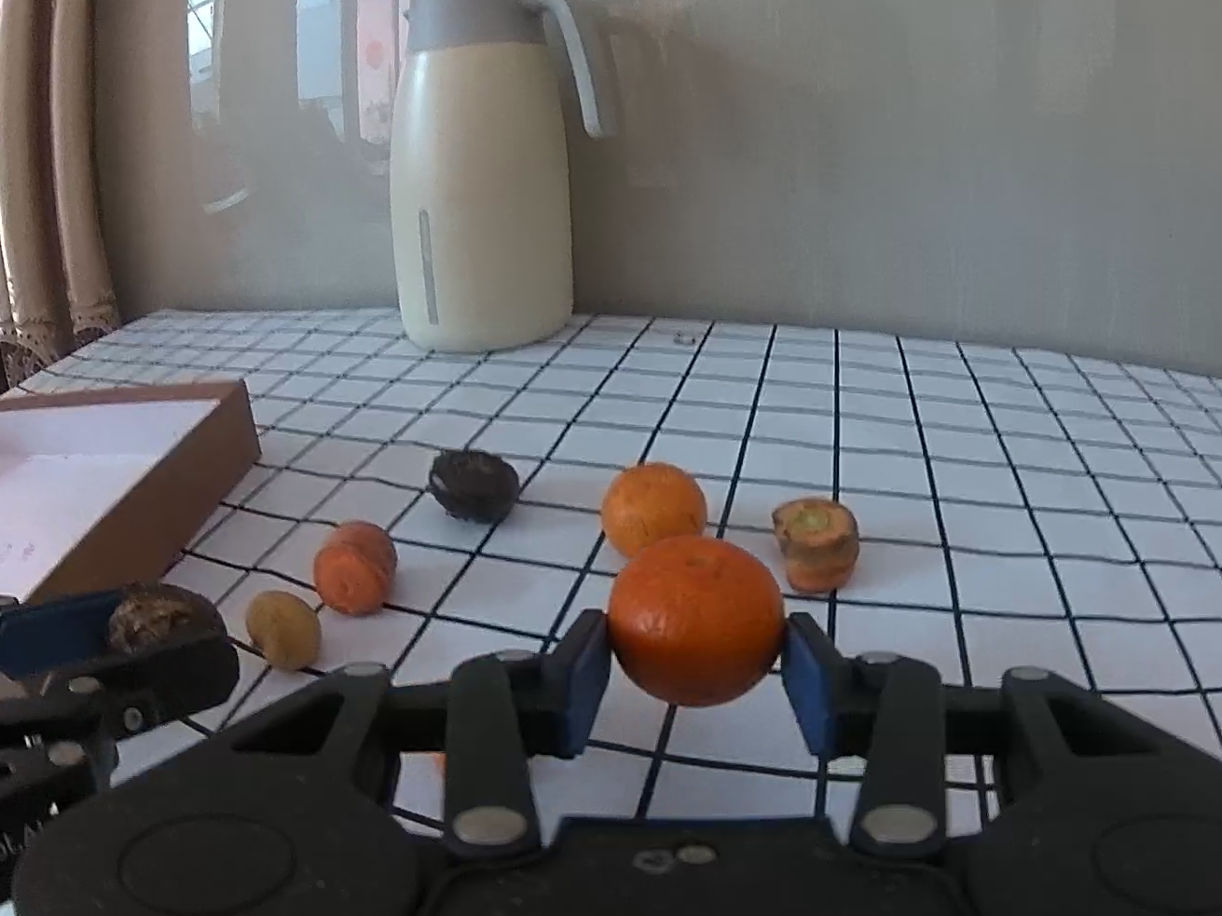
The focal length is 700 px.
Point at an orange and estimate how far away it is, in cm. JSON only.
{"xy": [695, 613], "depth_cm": 13.3}
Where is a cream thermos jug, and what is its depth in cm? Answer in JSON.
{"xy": [478, 171], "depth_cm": 40.8}
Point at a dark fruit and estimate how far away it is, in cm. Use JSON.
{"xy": [473, 483], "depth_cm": 27.9}
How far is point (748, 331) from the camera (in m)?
0.507
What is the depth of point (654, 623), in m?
0.133
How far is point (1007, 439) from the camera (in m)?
0.364
